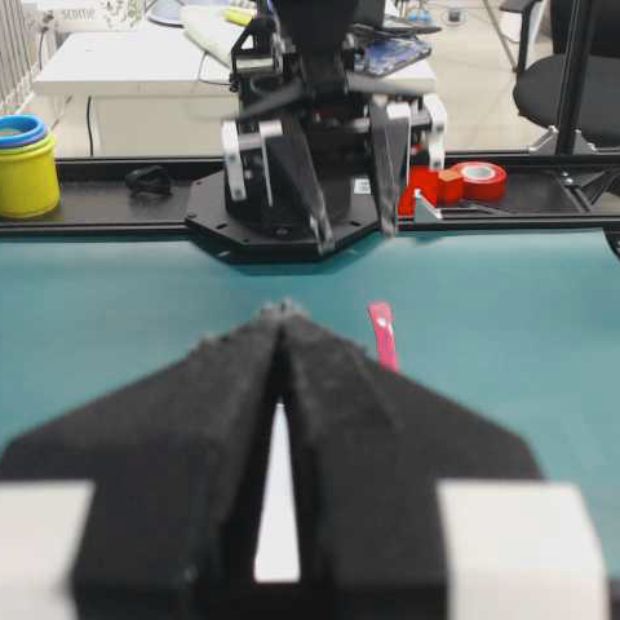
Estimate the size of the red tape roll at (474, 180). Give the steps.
Actual size: about 4.5 cm
Opposite edges: (463, 182), (505, 182)
Size in the image = 505 - 463 = 42 px
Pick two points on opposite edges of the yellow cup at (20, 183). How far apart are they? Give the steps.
Actual size: about 7.3 cm
Opposite edges: (15, 148), (26, 217)
Size in the image = sqrt((26 - 15)^2 + (217 - 148)^2) = 70 px
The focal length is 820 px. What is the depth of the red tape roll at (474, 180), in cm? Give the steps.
Distance from the camera = focal length * actual size / size in the image = 820 * 4.5 / 42 = 87.9 cm
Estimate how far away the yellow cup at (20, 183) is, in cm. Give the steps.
Distance from the camera = focal length * actual size / size in the image = 820 * 7.3 / 70 = 85.5 cm
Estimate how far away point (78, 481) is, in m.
0.06
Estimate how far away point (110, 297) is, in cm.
71.3
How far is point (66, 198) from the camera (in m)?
0.88
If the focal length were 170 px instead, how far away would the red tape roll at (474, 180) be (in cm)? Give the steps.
Distance from the camera = focal length * actual size / size in the image = 170 * 4.5 / 42 = 18.2 cm
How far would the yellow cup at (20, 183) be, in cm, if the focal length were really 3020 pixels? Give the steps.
Distance from the camera = focal length * actual size / size in the image = 3020 * 7.3 / 70 = 314.9 cm
